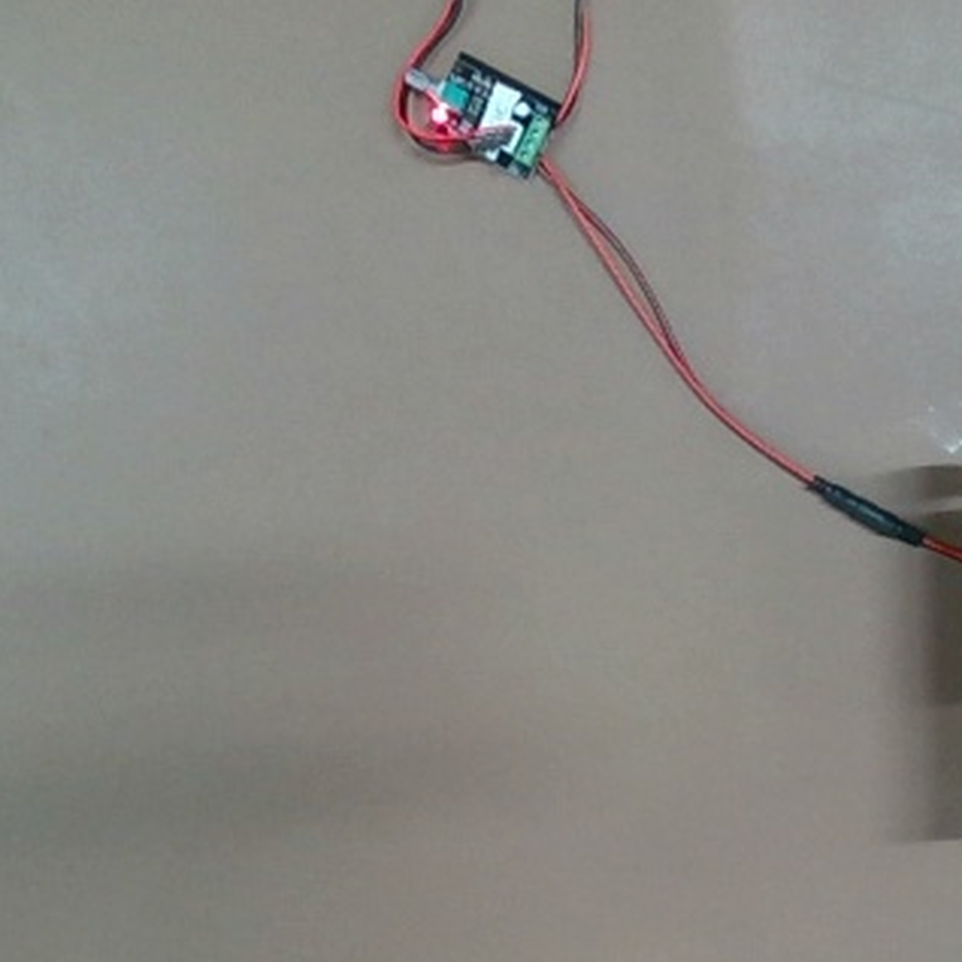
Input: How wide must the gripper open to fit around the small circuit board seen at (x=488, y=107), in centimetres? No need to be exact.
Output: I'd say 3 cm.
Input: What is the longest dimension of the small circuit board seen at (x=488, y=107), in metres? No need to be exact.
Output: My estimate is 0.05 m.
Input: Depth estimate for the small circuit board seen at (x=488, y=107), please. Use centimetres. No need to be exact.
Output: The small circuit board seen at (x=488, y=107) sits about 50 cm away.
